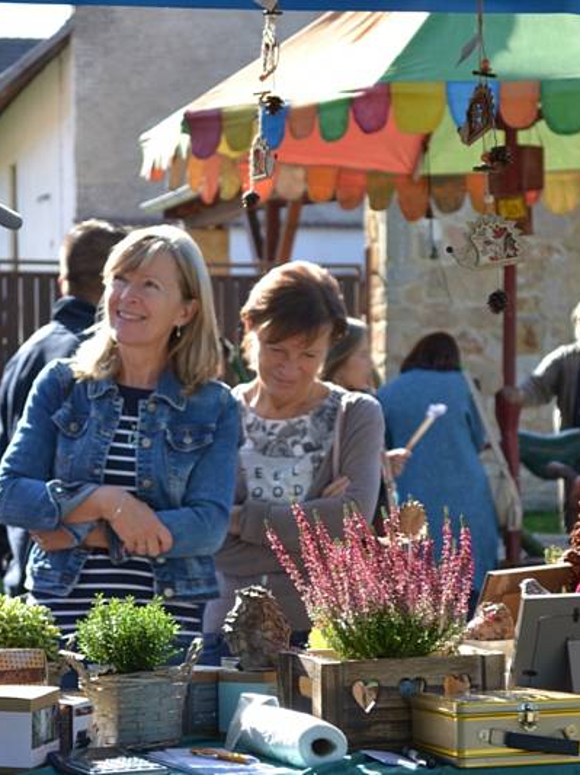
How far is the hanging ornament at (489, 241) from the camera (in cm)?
524.7
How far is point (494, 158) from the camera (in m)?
5.210
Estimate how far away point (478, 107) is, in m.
5.290
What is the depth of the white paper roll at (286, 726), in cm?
381.7
